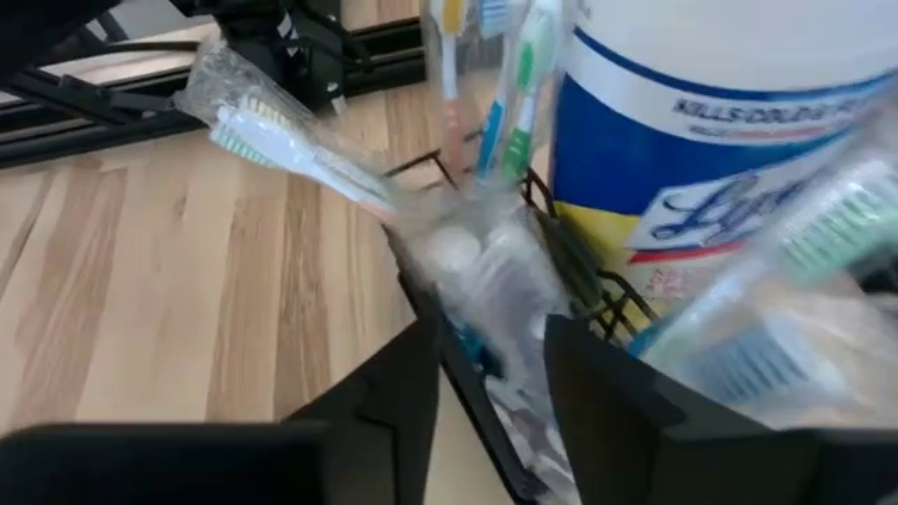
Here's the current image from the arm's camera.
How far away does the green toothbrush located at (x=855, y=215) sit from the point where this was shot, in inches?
3.9
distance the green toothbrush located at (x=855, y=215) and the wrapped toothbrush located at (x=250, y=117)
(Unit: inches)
6.7
